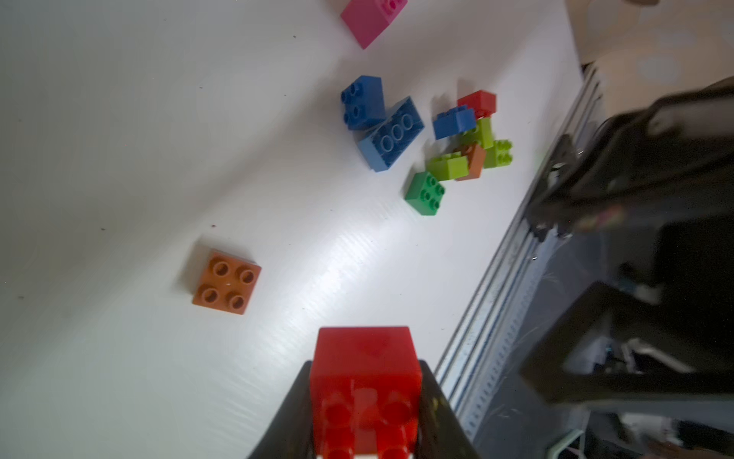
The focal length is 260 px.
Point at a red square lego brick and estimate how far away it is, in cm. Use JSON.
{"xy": [365, 370], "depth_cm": 7.3}
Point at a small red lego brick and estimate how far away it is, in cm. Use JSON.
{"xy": [480, 101], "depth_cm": 28.0}
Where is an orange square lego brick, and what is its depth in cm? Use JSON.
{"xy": [228, 279], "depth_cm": 16.5}
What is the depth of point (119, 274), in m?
0.15
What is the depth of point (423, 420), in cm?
7.1
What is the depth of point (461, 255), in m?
0.32
